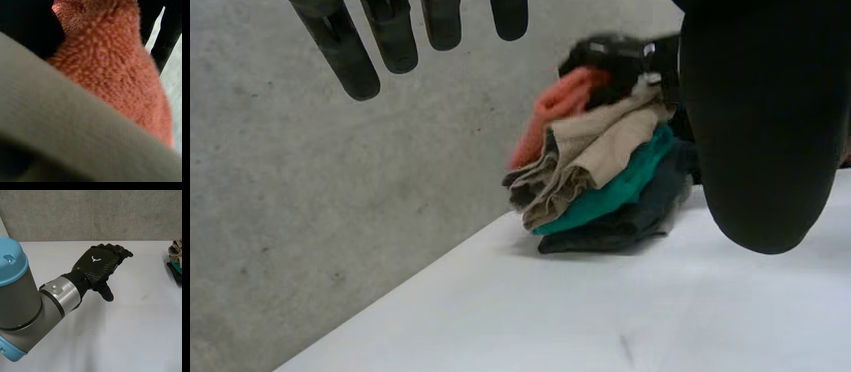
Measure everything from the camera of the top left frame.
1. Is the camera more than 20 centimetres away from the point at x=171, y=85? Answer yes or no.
Yes.
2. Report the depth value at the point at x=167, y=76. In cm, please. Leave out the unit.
47.4
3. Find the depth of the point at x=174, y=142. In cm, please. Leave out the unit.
43.2
